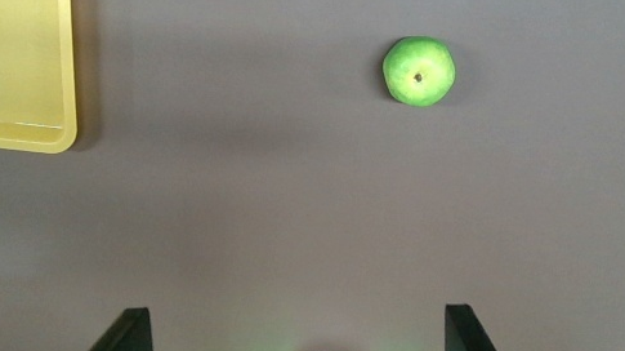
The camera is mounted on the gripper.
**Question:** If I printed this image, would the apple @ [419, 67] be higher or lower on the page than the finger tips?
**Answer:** Higher.

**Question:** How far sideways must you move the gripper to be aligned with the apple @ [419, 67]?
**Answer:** Right 10.8cm.

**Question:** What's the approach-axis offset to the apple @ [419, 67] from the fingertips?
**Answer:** Around 38.0cm.

